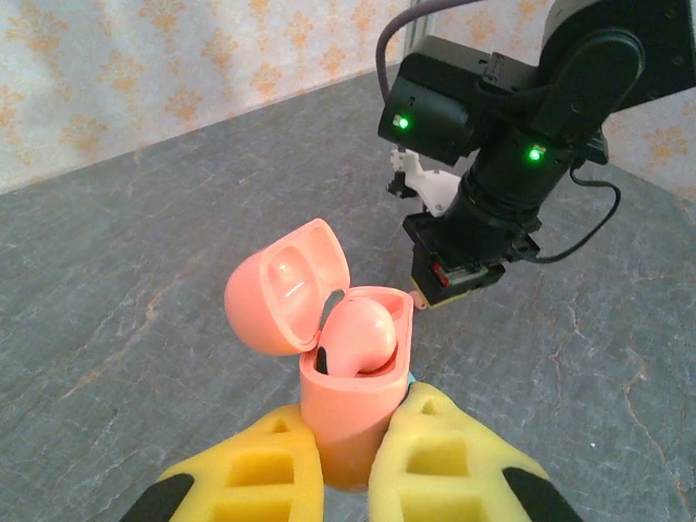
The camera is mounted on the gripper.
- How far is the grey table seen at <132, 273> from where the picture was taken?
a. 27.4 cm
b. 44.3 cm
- b
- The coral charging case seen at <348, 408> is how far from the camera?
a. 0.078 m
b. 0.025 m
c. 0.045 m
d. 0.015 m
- a
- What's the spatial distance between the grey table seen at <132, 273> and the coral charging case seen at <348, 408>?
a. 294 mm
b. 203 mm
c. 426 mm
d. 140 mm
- c
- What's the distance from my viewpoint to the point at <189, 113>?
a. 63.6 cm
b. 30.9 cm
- a
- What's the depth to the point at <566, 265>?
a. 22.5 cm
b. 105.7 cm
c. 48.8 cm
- c
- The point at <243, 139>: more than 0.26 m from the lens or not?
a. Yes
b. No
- a
